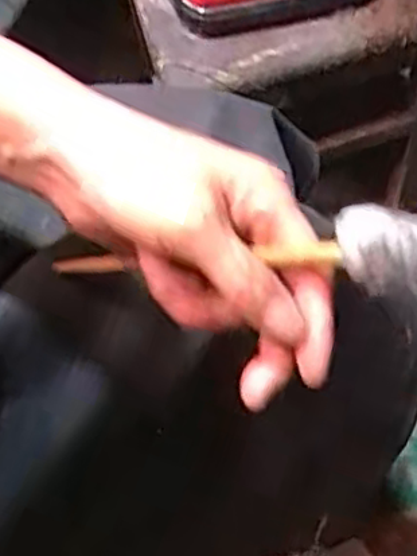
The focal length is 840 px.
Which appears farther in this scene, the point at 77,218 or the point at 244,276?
the point at 77,218

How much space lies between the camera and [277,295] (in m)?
0.333

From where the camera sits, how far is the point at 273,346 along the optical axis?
345mm

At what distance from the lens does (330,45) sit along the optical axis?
737 mm

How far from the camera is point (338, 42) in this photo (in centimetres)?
73.7

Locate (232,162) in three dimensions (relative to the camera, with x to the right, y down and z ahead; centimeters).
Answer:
(1.0, -4.7, 33.7)

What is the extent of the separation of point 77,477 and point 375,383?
0.213m

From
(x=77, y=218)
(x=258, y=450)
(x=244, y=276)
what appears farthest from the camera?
(x=258, y=450)

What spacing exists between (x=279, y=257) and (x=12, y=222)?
0.699 feet

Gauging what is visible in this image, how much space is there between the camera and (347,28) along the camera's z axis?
0.745 m

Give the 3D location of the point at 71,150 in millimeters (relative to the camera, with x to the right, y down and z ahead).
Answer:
(-54, -52, 343)

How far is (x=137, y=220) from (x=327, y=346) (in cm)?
9.1

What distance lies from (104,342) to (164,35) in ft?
1.333

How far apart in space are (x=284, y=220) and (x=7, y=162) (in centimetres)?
12.2

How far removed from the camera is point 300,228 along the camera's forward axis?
33.6 centimetres

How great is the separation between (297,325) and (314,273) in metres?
0.022

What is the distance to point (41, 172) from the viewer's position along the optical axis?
356 mm

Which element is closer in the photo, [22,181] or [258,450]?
[22,181]

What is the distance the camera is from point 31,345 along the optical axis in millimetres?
433

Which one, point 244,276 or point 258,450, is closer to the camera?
point 244,276

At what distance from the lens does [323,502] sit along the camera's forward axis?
1.939ft

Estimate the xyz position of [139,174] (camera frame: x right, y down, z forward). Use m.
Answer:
(-0.027, -0.041, 0.333)

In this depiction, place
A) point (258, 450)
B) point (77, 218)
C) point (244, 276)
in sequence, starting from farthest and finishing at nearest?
point (258, 450), point (77, 218), point (244, 276)
